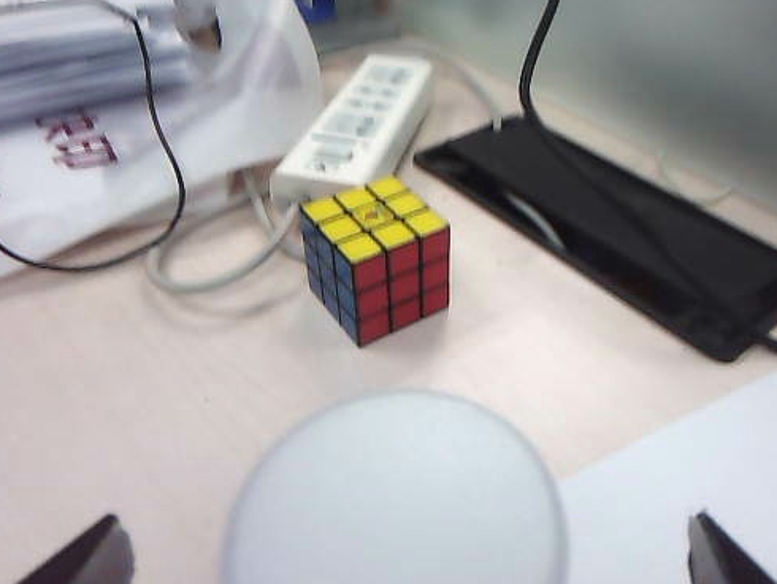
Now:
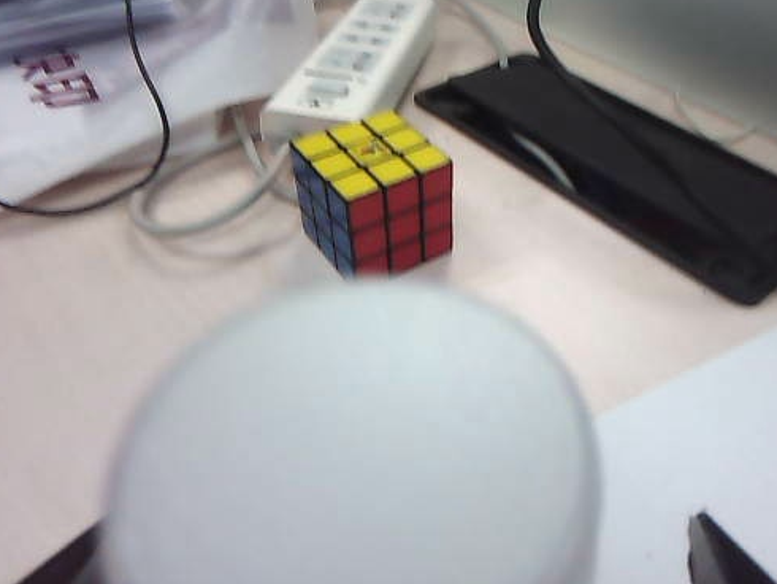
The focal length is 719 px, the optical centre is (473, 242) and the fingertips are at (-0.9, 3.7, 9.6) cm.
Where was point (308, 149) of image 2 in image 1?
[316, 214]
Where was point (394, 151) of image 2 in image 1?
[396, 216]
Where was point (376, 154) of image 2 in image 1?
[379, 219]
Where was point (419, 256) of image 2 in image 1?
[418, 313]
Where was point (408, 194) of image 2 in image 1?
[409, 256]
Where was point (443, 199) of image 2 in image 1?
[441, 260]
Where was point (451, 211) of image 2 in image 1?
[448, 271]
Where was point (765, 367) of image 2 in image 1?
[739, 422]
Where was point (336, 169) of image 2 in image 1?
[343, 233]
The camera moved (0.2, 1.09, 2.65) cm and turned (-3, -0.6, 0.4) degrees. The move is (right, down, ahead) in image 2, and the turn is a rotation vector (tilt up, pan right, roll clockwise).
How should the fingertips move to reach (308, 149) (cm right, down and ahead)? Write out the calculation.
In image 1: (316, 214)
Lens distortion: small
Corrected for the turn = (316, 214) rotated by (3, 0.6, -0.4) degrees = (323, 177)
Parallax in y = 177 - 149 = 28 px
Pixels from centre = 177 - 242 = -65 px
Depth = (focal length * move down - pixels from centre * move ahead) / parallax = (719 * 1.09 - (-65) * 2.65) / 28 = (783.71 - (-172.25)) / 28 = 955.96 / 28 = 34.1 cm
Right of the camera = (x - centre x) * depth / focal length = (308 - 473) * 34.1 / 719 = -7.8 cm
Down from the camera = (y - centre y) * depth / focal length = (149 - 242) * 34.1 / 719 = -4.4 cm
Offset = (right, down, depth) - fingertips = (-7.8, -4.4, 34.1) - (-0.9, 3.7, 9.6) = (-6.9, -8.1, 24.5) cm
Would the fingertips close on that exact spot? no
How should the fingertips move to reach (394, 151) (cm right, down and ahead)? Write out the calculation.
In image 1: (396, 216)
Lens distortion: small
Corrected for the turn = (396, 216) rotated by (3, 0.6, -0.4) degrees = (403, 179)
Parallax in y = 179 - 151 = 28 px
Pixels from centre = 179 - 242 = -63 px
Depth = (focal length * move down - pixels from centre * move ahead) / parallax = (719 * 1.09 - (-63) * 2.65) / 28 = (783.71 - (-166.95)) / 28 = 950.66 / 28 = 34.0 cm
Right of the camera = (x - centre x) * depth / focal length = (394 - 473) * 34.0 / 719 = -3.7 cm
Down from the camera = (y - centre y) * depth / focal length = (151 - 242) * 34.0 / 719 = -4.3 cm
Offset = (right, down, depth) - fingertips = (-3.7, -4.3, 34.0) - (-0.9, 3.7, 9.6) = (-2.8, -8.0, 24.4) cm
Would the fingertips close on that exact spot? no
